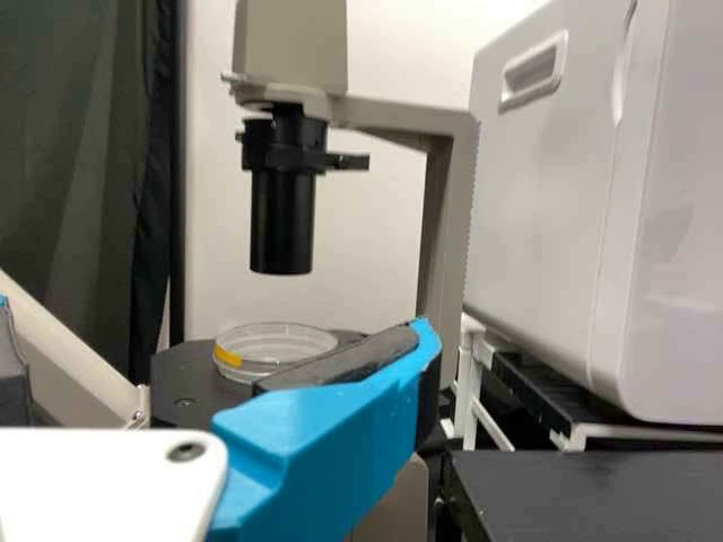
Q: Could you check if the spot at (x=630, y=44) is closer to the camera than 20 centimeters? Answer yes or no.
A: No
Q: How far off is the dish at pixel (x=276, y=348) from whoever took this picture? I need it in cm.
A: 36.6
Q: Which of these is closer to the viewer: the spot at (x=643, y=506) or the spot at (x=467, y=147)?
A: spot at (x=643, y=506)
Q: Which is closer to where the photo was taken from, the spot at (x=404, y=29) or the spot at (x=652, y=172)?
A: spot at (x=652, y=172)
Q: Give an estimate of the distance between the spot at (x=643, y=506) and the dish at pixel (x=276, y=348). I need it in cm.
A: 24.0
Q: Is the spot at (x=149, y=40) less than 140 centimeters from the camera? Answer yes or no.
A: Yes
